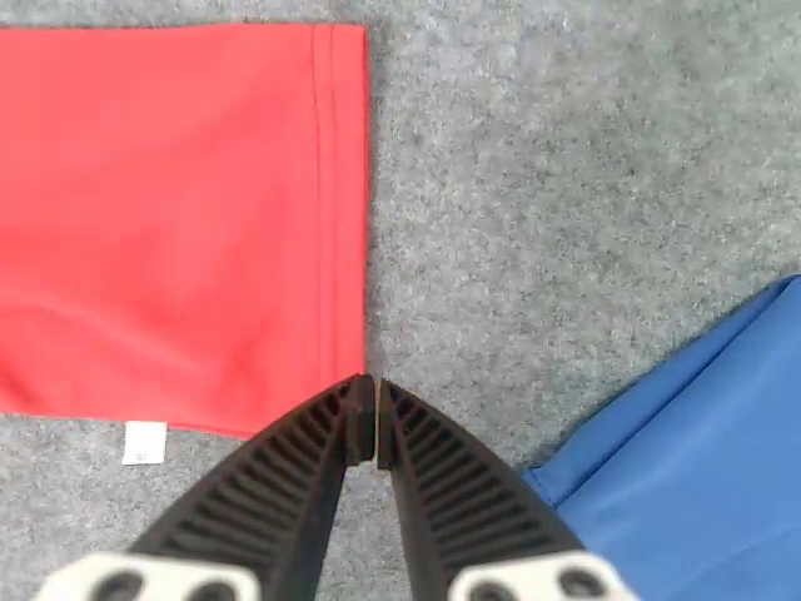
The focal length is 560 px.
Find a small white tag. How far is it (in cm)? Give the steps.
Pixel: (144, 442)
Endpoints: (124, 442), (165, 444)
Apparent span = √((165 - 124)² + (444 - 442)²) = 41 px
Actual span ≈ 1.6 cm
Distance = focal length × actual span / apparent span = 560 × 1.6 / 41 = 21.9 cm
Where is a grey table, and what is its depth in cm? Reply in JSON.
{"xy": [562, 187], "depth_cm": 23.2}
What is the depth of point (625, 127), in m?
0.231
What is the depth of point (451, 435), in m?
0.109
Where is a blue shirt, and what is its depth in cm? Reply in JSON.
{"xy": [701, 462], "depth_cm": 23.8}
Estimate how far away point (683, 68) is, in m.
0.229
